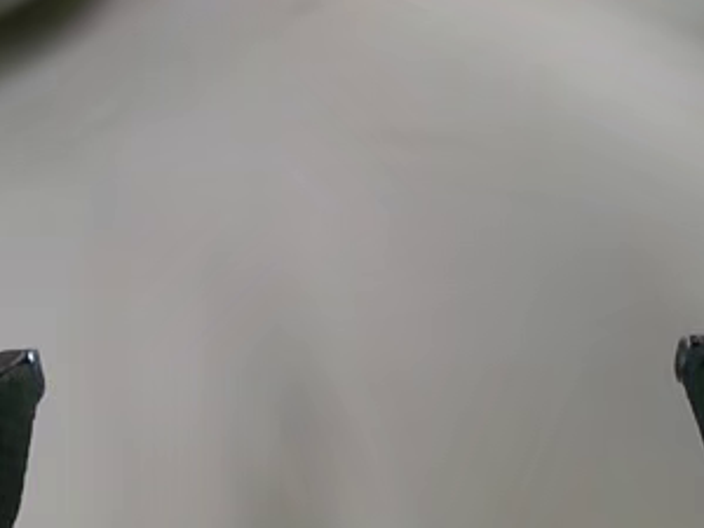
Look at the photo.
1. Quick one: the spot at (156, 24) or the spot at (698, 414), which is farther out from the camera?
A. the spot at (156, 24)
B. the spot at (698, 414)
A.
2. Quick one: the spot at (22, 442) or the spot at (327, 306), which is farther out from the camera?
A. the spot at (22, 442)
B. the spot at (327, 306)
B.
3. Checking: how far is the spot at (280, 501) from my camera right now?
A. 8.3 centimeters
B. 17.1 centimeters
B.
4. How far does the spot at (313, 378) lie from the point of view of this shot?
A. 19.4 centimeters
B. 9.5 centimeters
A.
